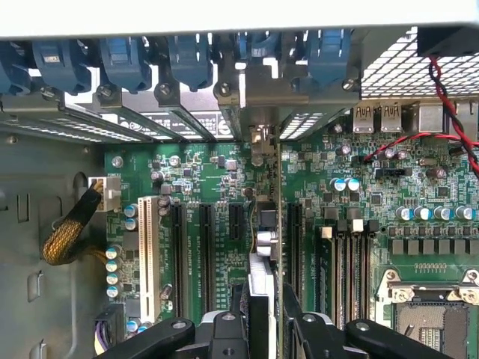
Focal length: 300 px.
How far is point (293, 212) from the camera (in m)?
0.202
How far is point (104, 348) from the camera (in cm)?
17.9
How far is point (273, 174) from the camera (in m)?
0.203
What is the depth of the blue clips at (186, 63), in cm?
8.7
